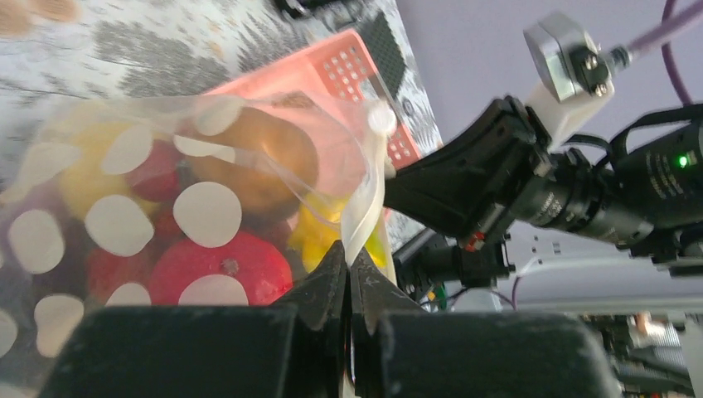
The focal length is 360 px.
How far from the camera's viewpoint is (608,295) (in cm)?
72.9

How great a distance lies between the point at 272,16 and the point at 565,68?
394 mm

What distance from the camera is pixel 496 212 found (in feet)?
0.818

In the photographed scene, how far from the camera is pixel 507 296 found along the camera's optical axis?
83.3 cm

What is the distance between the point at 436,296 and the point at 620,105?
50.2 cm

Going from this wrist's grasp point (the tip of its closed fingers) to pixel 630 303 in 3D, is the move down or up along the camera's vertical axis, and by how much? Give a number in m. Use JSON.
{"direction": "down", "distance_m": 0.180}

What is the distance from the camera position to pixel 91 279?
166mm

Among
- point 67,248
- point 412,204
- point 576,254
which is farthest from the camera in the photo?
point 576,254

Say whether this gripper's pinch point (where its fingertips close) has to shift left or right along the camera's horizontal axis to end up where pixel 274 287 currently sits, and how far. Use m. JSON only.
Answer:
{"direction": "left", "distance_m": 0.035}

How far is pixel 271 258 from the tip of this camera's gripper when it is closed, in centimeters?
4.4

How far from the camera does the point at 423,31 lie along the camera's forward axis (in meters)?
0.823

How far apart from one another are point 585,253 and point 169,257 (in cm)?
53.2

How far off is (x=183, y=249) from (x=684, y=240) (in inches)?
13.26

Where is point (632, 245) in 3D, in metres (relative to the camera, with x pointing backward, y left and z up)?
(-0.272, -0.215, -0.033)

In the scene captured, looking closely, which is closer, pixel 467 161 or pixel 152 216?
pixel 152 216

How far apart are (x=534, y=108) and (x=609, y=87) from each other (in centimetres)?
4.4

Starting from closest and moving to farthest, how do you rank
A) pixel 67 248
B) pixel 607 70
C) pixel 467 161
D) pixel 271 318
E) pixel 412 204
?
pixel 271 318 < pixel 67 248 < pixel 607 70 < pixel 467 161 < pixel 412 204

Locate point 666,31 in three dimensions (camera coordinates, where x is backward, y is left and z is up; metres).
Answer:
(-0.183, -0.162, 0.089)

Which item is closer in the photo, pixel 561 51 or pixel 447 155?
pixel 561 51

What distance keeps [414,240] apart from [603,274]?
427 millimetres

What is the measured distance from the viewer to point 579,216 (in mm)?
252

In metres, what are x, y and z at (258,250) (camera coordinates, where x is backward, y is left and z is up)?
(-0.172, 0.046, -0.023)

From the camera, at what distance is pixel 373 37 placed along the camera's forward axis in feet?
2.098

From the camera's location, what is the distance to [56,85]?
0.881ft

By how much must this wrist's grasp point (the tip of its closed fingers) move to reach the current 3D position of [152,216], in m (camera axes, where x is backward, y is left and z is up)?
(-0.022, 0.095, 0.012)

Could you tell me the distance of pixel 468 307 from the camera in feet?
2.429
